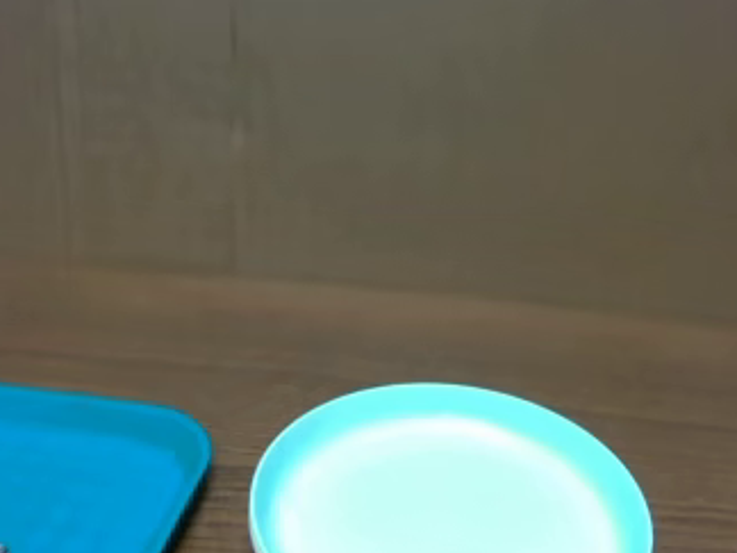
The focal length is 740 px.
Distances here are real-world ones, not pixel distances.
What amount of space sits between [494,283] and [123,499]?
14.47 inches

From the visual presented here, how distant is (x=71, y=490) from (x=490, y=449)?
0.220 m

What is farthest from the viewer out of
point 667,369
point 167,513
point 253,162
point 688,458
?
point 253,162

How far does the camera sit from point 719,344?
1.859 ft

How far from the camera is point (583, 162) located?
23.06 inches

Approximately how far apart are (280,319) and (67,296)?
0.171 metres

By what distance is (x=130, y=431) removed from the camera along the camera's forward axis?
410 mm

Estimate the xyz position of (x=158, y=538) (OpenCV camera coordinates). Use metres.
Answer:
(-0.095, 0.119, 0.328)

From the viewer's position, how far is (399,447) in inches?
15.74

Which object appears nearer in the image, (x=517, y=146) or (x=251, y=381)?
(x=251, y=381)

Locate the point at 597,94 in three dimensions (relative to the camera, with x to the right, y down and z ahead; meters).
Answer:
(0.173, -0.137, 0.565)

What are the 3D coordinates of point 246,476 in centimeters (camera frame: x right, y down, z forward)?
(-6.5, 10.8, 39.1)

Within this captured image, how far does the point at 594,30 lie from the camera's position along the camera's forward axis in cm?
54.9

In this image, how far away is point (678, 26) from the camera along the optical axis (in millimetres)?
540

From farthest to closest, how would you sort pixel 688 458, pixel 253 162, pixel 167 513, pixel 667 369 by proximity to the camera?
pixel 253 162 → pixel 667 369 → pixel 688 458 → pixel 167 513

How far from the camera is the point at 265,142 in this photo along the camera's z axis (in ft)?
2.006

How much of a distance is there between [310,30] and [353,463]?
13.59 inches

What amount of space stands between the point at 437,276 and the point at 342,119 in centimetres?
15.4

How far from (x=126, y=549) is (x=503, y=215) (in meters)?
0.395

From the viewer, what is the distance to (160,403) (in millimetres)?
448

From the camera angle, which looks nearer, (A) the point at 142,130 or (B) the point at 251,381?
(B) the point at 251,381

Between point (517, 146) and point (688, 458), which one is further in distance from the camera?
point (517, 146)

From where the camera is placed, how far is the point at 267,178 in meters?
0.623
